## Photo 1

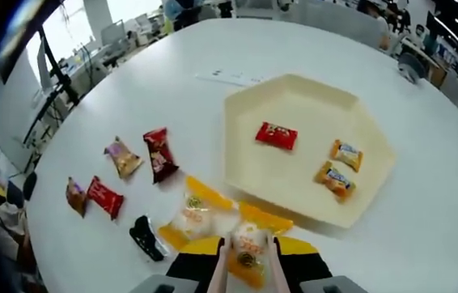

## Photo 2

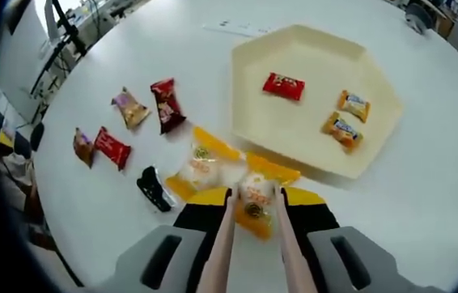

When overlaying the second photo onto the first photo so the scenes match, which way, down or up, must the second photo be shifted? down
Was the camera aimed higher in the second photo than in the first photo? no
